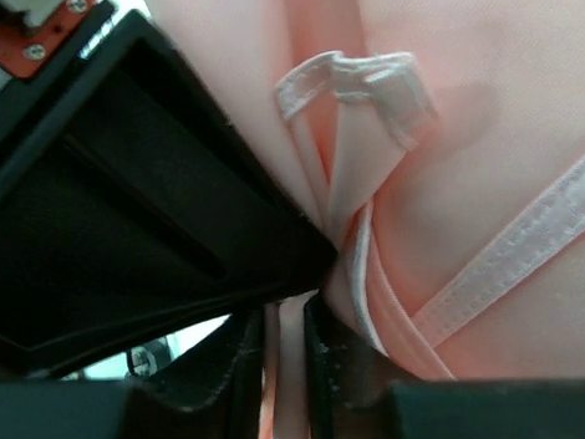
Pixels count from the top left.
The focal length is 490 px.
Tell me how much more distant point (194, 100) is than point (3, 387). Reply in plain English.
It's 56 mm deeper.
point (82, 241) vs point (345, 16), which is further away
Reply in plain English.
Looks like point (345, 16).
Guess how far point (442, 226) is from the lens. Reply in plain English.
106 mm, roughly.
If I'm looking through this camera, how far away is point (371, 249)? Reply in plain English.
Approximately 123 mm.
is the camera less than 200 mm away from point (101, 210)
Yes or no?
yes
